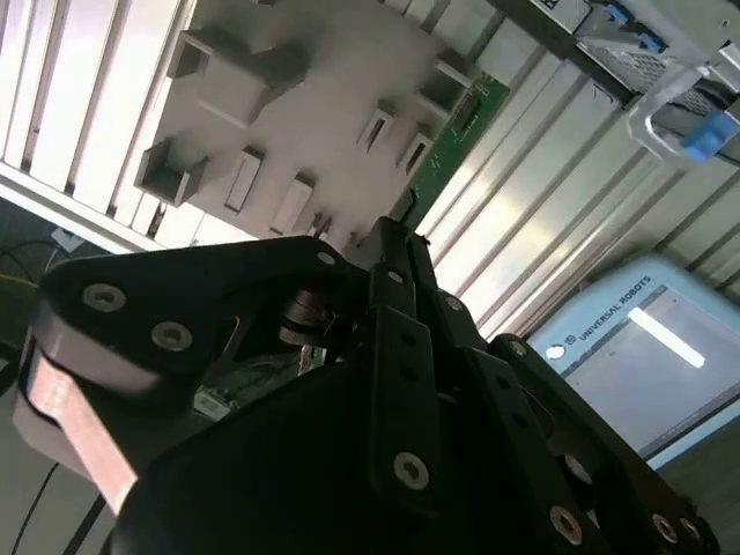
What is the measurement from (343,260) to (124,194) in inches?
14.59

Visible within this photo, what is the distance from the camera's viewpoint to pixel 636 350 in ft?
1.415

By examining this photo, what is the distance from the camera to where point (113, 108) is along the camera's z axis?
373 millimetres

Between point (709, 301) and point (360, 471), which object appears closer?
point (360, 471)

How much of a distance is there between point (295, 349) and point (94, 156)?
14.94 inches

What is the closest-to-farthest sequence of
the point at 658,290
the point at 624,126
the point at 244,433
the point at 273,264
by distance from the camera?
1. the point at 244,433
2. the point at 273,264
3. the point at 624,126
4. the point at 658,290

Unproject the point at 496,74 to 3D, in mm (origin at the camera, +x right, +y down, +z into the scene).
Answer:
(97, -151, 344)

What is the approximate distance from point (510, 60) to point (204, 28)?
22.5cm

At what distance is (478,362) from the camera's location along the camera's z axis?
0.099m

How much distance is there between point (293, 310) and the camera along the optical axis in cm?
11.2

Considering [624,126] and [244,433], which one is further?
[624,126]

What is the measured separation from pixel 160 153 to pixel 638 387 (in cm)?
49.5

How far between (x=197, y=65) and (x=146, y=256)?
311mm

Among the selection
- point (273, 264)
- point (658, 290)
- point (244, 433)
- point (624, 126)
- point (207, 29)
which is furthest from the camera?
point (658, 290)

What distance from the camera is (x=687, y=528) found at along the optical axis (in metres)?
0.085

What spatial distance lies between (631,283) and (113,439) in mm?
417

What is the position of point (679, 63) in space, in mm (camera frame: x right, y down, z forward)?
(141, -96, 206)

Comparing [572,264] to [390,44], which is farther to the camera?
[572,264]

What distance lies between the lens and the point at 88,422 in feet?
0.224

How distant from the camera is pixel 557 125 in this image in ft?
1.181

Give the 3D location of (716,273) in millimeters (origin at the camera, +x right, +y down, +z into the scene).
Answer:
(318, -1, 414)

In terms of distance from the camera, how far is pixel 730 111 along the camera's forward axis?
197 mm

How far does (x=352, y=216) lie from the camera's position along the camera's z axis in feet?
1.317
